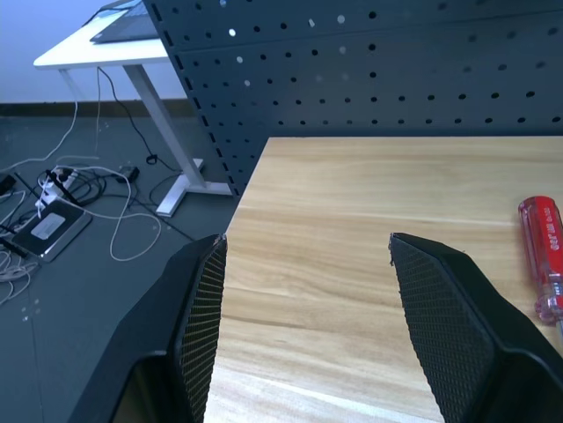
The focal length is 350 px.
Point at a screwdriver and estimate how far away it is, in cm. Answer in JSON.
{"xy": [545, 248], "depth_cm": 21.7}
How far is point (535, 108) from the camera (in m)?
0.28
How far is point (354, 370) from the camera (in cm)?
21.1
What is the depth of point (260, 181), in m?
0.36
